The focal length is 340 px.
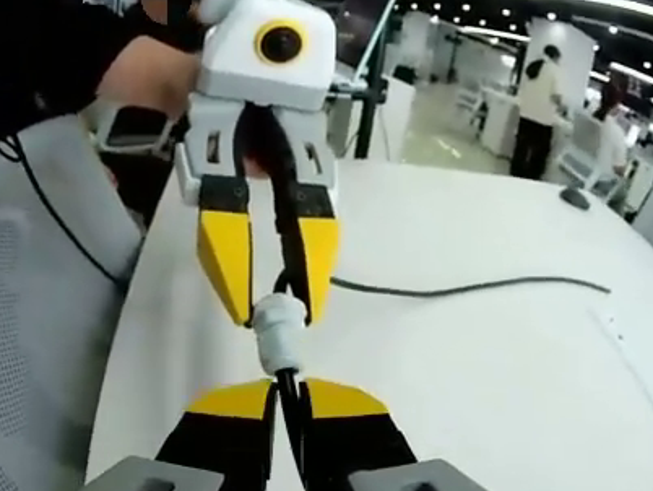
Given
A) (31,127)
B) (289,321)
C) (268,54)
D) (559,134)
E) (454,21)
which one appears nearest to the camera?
(289,321)

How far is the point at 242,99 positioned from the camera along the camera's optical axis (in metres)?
0.189

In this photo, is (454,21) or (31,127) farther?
(454,21)

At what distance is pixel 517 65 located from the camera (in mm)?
4344

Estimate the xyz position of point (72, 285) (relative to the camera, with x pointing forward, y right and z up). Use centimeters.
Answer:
(22.9, -20.9, -3.9)

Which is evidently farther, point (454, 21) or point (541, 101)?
point (454, 21)

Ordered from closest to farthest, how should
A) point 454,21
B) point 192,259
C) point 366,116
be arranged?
point 192,259
point 366,116
point 454,21

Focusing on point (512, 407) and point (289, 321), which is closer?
point (289, 321)

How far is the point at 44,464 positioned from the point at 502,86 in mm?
6130

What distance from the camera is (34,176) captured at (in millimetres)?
205

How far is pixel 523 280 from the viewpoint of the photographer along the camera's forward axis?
42.1 cm

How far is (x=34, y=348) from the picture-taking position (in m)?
0.171

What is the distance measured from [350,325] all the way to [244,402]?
0.745 feet

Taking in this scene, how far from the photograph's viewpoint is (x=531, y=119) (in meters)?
2.819

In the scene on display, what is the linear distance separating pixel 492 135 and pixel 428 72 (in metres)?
2.184

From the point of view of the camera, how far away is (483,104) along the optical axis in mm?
3875

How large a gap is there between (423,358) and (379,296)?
0.084 m

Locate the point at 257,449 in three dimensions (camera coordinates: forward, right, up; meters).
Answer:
(0.068, -0.014, -0.047)

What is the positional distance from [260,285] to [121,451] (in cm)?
20.4

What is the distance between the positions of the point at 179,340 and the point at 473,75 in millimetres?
6057

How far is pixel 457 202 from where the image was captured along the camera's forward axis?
590 mm

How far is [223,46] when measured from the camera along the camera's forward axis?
0.156 metres

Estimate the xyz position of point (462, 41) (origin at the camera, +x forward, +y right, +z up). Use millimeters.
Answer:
(4735, 2431, 3303)
